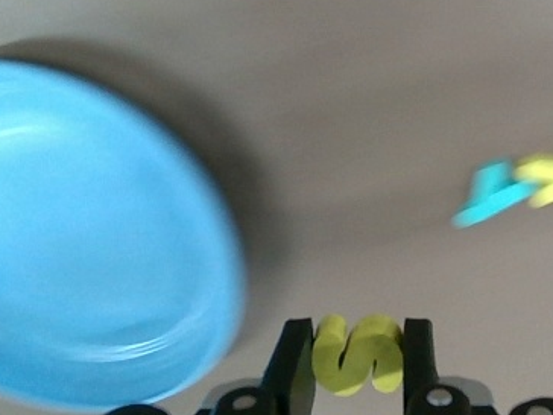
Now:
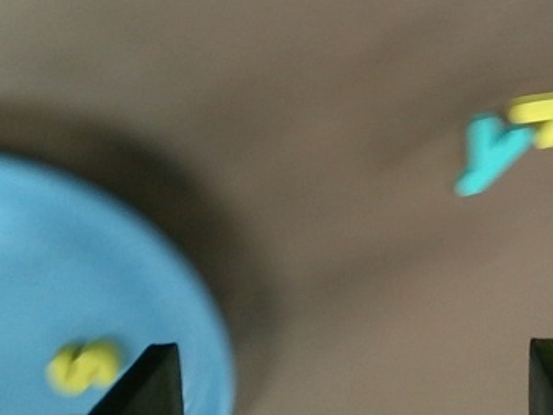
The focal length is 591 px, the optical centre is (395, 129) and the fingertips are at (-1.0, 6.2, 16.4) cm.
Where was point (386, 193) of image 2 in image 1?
[394, 208]
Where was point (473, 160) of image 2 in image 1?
[473, 200]
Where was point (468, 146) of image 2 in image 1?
[473, 187]
